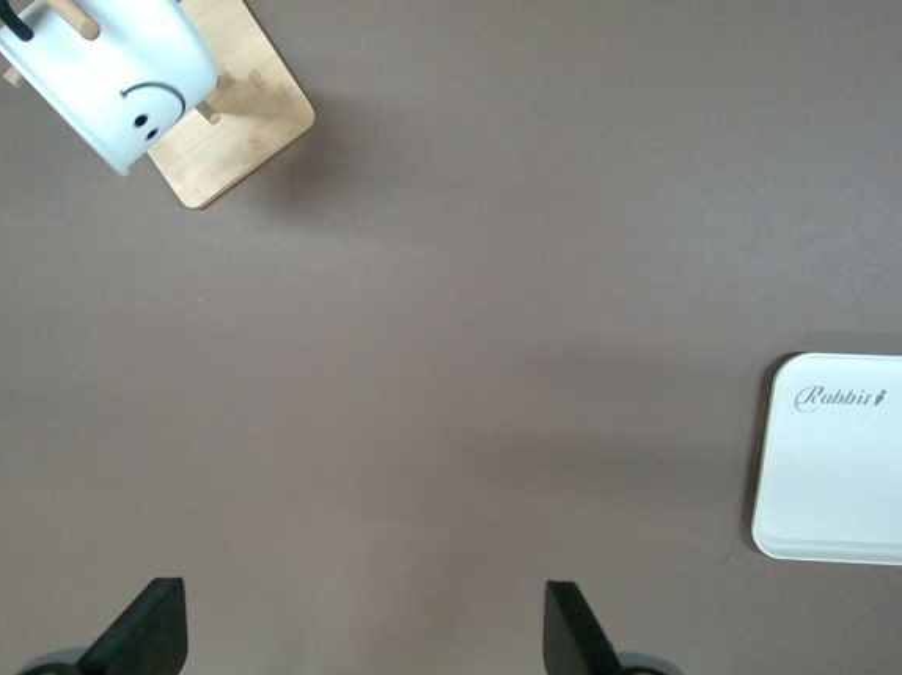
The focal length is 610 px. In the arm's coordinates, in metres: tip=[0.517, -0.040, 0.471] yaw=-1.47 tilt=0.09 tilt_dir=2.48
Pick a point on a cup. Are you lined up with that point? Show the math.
Cup: at (124, 85)
Going straight down, the gripper lands at: (423, 372)
Offset right in the image ~ -0.145 m
Offset up in the image ~ 0.197 m
Image right, in the arm's axes = (cos(yaw), sin(yaw)) = (cos(-1.47), sin(-1.47)) = (0.101, -0.995)
Image up, in the arm's axes = (-sin(yaw), cos(yaw)) = (0.995, 0.101)
Move = offset right * image right + offset up * image up = -0.145 * (0.101, -0.995) + 0.197 * (0.995, 0.101) = (0.181, 0.164) m
Goal = tip + move = (0.517, -0.040) + (0.181, 0.164) = (0.698, 0.124) m
Length of the move = sqrt(0.181**2 + 0.164**2) = 0.244 m
Lined up (within 0.02 m)? 0.244 >= 0.02, so no
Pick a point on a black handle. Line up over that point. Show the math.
Black handle: at (24, 35)
Going straight down, the gripper lands at: (423, 372)
Offset right in the image ~ -0.182 m
Offset up in the image ~ 0.215 m
Image right, in the arm's axes = (cos(yaw), sin(yaw)) = (cos(-1.47), sin(-1.47)) = (0.101, -0.995)
Image up, in the arm's axes = (-sin(yaw), cos(yaw)) = (0.995, 0.101)
Move = offset right * image right + offset up * image up = -0.182 * (0.101, -0.995) + 0.215 * (0.995, 0.101) = (0.196, 0.203) m
Goal = tip + move = (0.517, -0.040) + (0.196, 0.203) = (0.713, 0.163) m
Length of the move = sqrt(0.196**2 + 0.203**2) = 0.282 m
Lined up before the move (within 0.02 m)? 0.282 >= 0.02, so no
